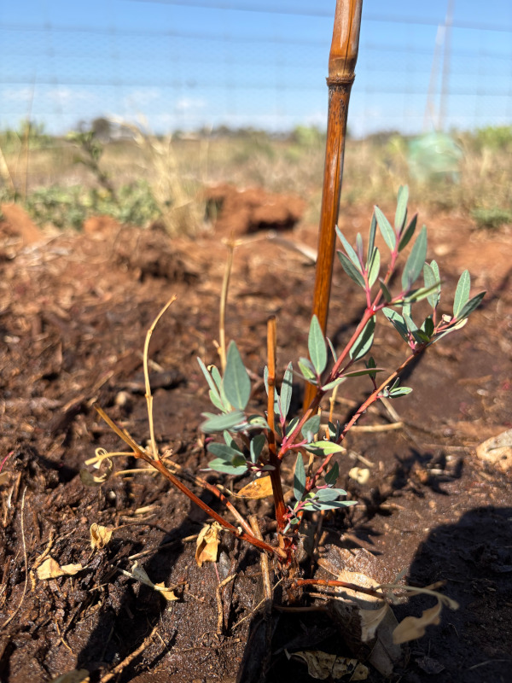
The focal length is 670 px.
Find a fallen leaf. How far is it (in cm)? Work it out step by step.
Pixel: (148, 582)
Endpoints: (119, 569), (177, 599)
Size in pixels = √((177 - 119)² + (599 - 569)²) = 65 px
True size ≈ 3.2 cm
Depth = focal length × true size / size in pixels = 670 × 3.2 / 65 = 33.0 cm
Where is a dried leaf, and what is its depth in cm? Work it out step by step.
Pixel: (56, 569)
Endpoints: (36, 570), (84, 568)
Size in pixels = √((84 - 36)² + (570 - 568)²) = 48 px
True size ≈ 2.3 cm
Depth = focal length × true size / size in pixels = 670 × 2.3 / 48 = 32.1 cm
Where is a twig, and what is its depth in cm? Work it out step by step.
Pixel: (148, 378)
Endpoints: (153, 457), (175, 294)
Size in pixels = √((175 - 153)² + (457 - 294)²) = 164 px
True size ≈ 7.5 cm
Depth = focal length × true size / size in pixels = 670 × 7.5 / 164 = 30.6 cm
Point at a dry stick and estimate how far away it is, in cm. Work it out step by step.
Pixel: (272, 437)
Endpoints: (269, 319), (281, 546)
Size in pixels = √((281 - 269)² + (546 - 319)²) = 227 px
True size ≈ 10.0 cm
Depth = focal length × true size / size in pixels = 670 × 10.0 / 227 = 29.5 cm
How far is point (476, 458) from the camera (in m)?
0.44
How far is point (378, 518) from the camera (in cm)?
38.7
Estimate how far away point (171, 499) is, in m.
0.38
